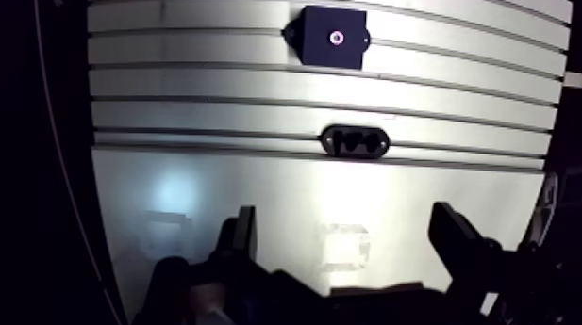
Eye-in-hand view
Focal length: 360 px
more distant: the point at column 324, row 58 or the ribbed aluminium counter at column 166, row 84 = the ribbed aluminium counter at column 166, row 84
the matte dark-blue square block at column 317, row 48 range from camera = 41.7 cm
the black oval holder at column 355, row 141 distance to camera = 52.0 cm
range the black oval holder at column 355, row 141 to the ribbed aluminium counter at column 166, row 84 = 28.6 cm
